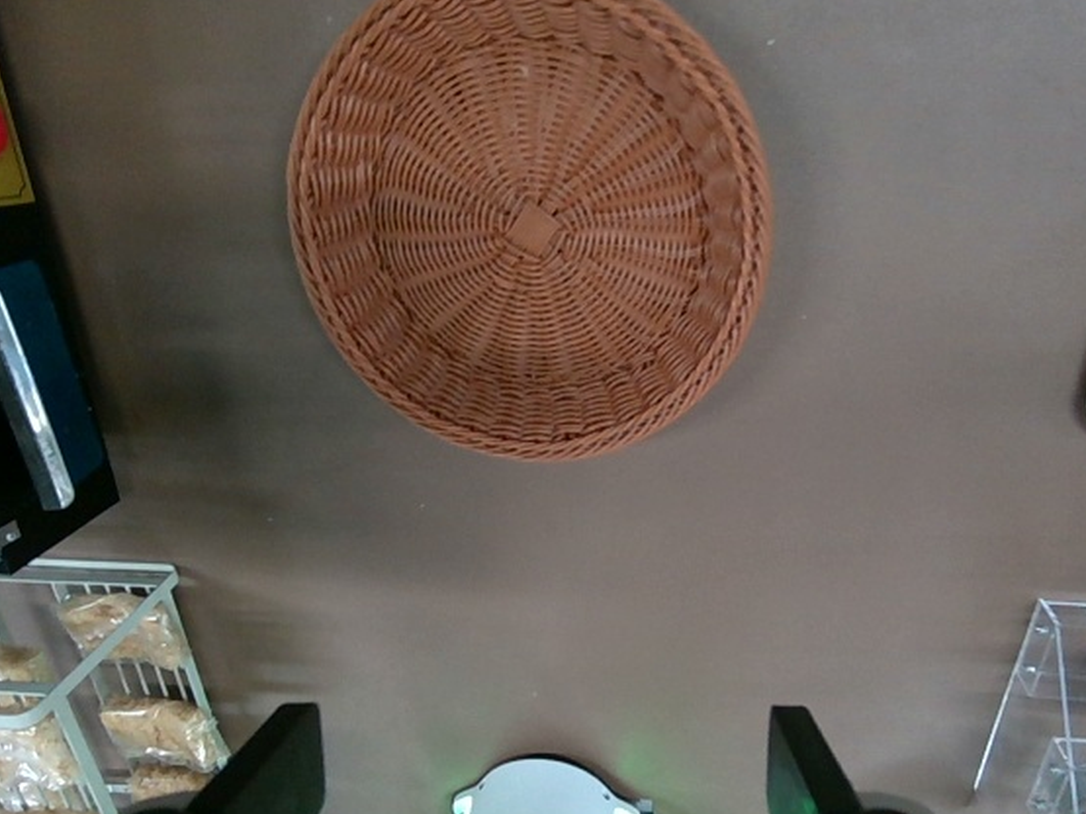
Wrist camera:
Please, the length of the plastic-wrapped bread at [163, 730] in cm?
10.5
